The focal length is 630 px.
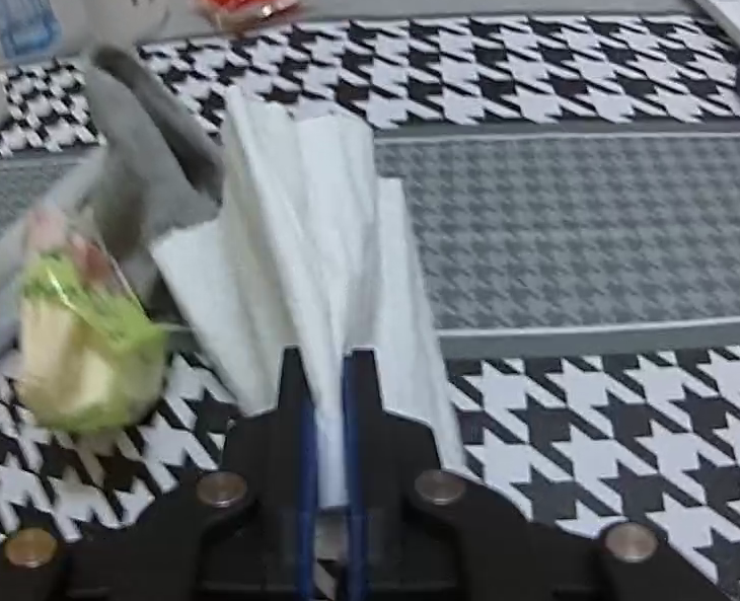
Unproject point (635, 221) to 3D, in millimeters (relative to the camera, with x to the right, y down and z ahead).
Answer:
(99, -27, 216)

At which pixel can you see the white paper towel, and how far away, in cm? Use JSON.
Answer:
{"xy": [316, 217], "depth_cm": 13.8}

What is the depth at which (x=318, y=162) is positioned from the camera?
151 mm

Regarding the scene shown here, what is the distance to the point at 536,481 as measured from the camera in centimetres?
15.9

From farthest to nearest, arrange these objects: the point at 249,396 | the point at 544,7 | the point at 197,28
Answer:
1. the point at 197,28
2. the point at 544,7
3. the point at 249,396

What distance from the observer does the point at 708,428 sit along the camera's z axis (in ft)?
0.53

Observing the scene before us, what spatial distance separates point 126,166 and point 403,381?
12.1 centimetres

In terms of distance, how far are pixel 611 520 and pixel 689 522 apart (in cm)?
2.2

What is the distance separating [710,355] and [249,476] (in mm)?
152

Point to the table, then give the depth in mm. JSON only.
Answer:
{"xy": [681, 430], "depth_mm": 161}

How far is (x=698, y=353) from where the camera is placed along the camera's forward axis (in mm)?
176

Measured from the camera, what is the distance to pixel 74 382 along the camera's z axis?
0.532 feet

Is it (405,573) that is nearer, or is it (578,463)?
(405,573)

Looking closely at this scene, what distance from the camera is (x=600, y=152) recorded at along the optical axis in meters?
0.24

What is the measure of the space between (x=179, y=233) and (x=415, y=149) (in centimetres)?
12.5

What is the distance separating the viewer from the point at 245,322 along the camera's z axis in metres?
0.15

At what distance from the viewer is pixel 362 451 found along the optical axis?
94 millimetres

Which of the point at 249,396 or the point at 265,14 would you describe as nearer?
the point at 249,396

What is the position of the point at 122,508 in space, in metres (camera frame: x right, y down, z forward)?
(-0.070, 0.063, 0.164)
